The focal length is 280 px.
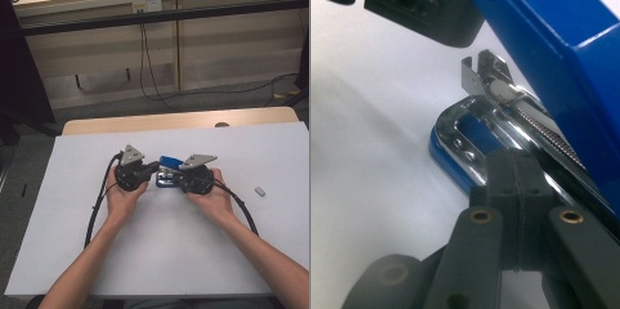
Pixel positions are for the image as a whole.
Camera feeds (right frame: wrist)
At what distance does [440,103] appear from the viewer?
159 millimetres

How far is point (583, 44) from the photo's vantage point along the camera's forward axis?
6.0cm

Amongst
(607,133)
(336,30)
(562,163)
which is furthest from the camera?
(336,30)

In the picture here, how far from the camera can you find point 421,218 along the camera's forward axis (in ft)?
0.389

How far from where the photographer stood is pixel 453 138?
123mm

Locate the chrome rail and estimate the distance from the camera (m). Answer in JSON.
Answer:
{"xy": [513, 119], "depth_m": 0.105}

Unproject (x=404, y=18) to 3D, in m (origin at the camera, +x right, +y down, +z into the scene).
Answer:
(-0.020, -0.045, 0.094)

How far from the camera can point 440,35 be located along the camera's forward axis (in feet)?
0.321

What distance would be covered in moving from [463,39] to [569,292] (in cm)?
8.5

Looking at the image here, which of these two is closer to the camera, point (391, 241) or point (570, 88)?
point (570, 88)

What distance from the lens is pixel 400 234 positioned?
11.5 centimetres

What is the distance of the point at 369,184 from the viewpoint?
0.130 m

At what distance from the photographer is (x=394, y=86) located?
0.169m

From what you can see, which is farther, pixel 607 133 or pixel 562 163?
pixel 562 163

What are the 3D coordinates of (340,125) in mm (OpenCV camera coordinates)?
(-66, -15, 152)

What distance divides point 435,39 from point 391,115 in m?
0.066

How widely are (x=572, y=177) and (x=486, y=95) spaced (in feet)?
0.154

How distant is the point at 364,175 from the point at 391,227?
0.099 feet
